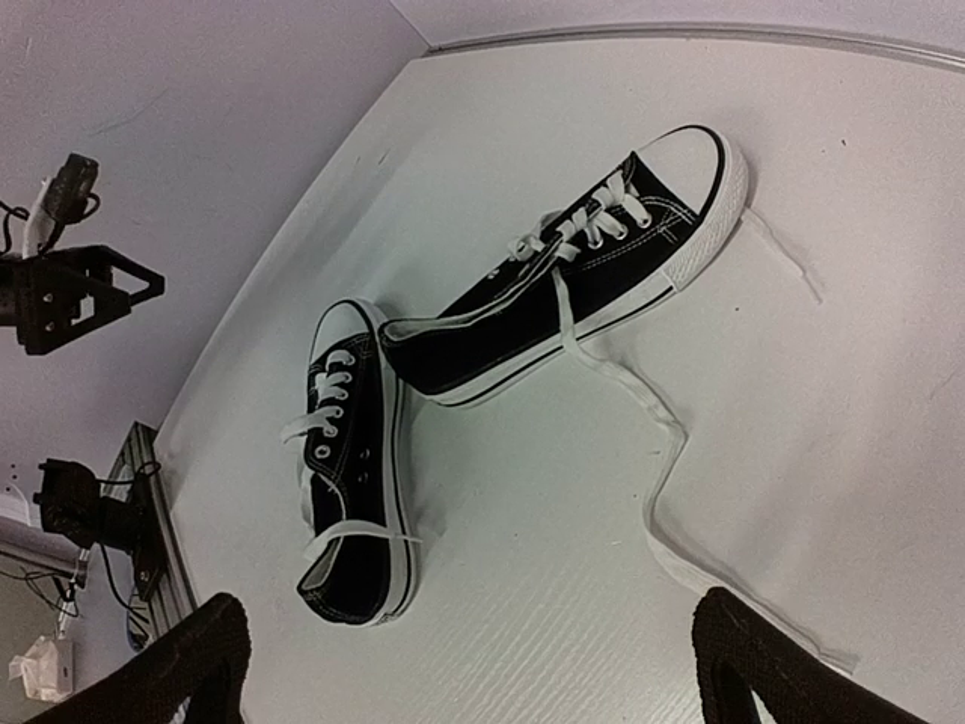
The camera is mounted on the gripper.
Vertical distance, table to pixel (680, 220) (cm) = 3.3
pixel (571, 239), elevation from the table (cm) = 5.0
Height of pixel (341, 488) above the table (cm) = 5.3
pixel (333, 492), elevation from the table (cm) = 5.4
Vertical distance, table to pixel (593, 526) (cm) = 0.0
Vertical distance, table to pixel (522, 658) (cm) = 0.0
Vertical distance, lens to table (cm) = 25.1
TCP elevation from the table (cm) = 16.3
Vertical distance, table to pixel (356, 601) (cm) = 4.0
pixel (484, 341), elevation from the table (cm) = 3.4
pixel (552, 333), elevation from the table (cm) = 2.2
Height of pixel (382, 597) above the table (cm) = 2.4
